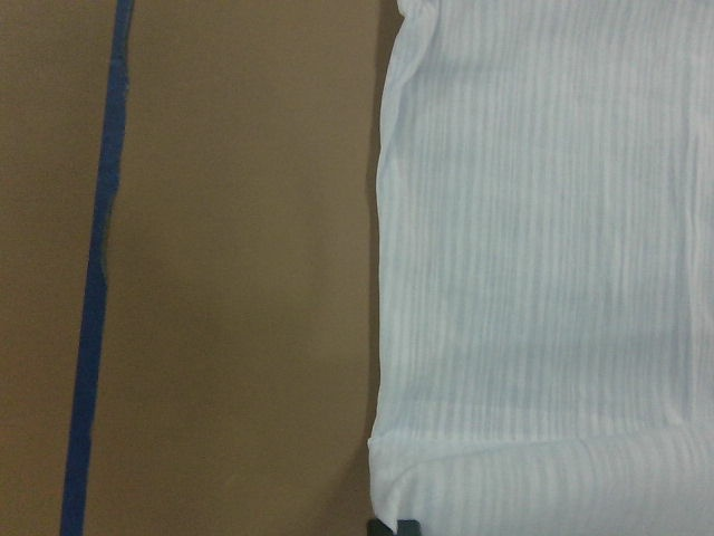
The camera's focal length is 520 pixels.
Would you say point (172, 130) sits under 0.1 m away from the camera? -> No
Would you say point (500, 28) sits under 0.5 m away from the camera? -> Yes
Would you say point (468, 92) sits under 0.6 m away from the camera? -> Yes
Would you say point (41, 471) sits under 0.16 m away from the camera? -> No
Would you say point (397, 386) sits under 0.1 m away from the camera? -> No
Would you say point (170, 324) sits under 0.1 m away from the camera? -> No
